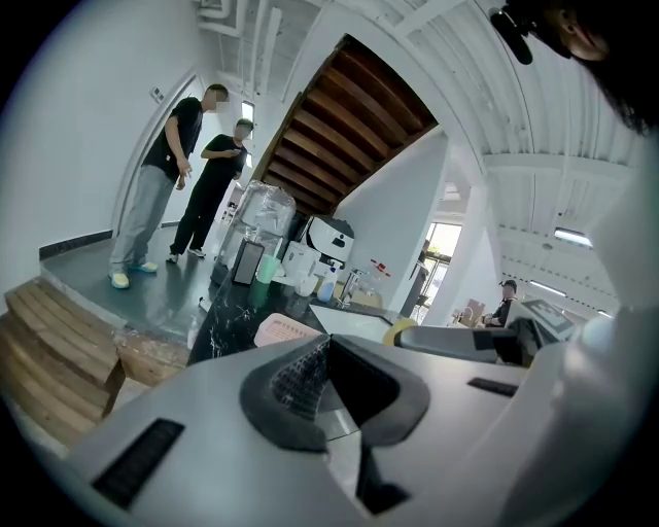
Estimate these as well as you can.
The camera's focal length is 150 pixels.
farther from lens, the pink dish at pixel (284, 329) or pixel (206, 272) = Pixel (206, 272)
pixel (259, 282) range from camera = 0.50 metres
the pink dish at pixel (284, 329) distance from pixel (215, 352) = 0.13 metres
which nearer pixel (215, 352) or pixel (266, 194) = Pixel (215, 352)
